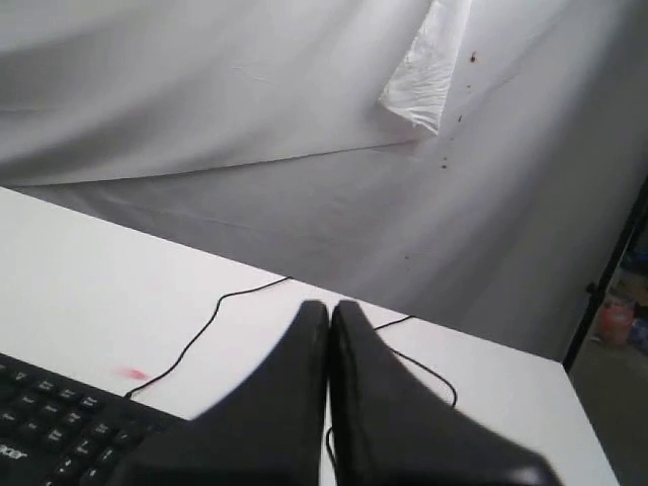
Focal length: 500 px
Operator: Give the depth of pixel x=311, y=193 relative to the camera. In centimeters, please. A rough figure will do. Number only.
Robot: 119
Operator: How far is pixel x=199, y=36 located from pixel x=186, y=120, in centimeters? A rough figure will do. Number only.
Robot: 19
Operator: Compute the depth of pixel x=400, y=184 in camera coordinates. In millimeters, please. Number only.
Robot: 1166
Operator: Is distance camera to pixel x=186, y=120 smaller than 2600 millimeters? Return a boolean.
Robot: True
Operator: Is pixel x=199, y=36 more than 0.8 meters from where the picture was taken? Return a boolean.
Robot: True
